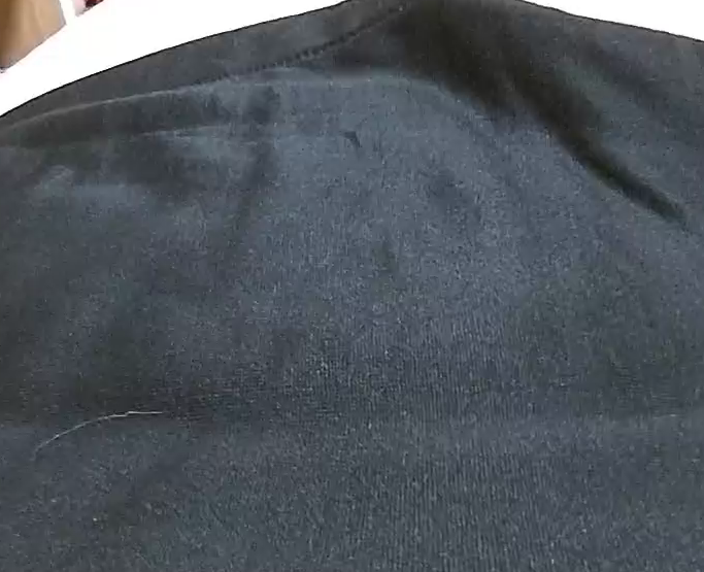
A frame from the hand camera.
<question>Point (641, 10) is how far from the camera? Measure in cm.</question>
<answer>around 29.3 cm</answer>
<question>In terms of depth, which comes first from the camera: point (120, 59) or point (214, 7)?</question>
<answer>point (120, 59)</answer>
<question>I'd like the distance from the camera to point (17, 31). Measure in cm.</question>
<answer>around 178.2 cm</answer>
<question>what is distance between point (47, 10) and point (214, 7)
Measure in cm.</question>
<answer>around 180.9 cm</answer>
<question>Give the 3D distance separating point (17, 31) and point (120, 59). Measure in cm.</question>
<answer>around 192.0 cm</answer>
<question>depth from camera for point (47, 10)
Measure in cm.</question>
<answer>around 175.0 cm</answer>
<question>Depth of point (44, 81) from the viewer? Measure in cm.</question>
<answer>around 33.7 cm</answer>
<question>how far between point (641, 10) and point (44, 81)
Measure in cm.</question>
<answer>around 33.2 cm</answer>
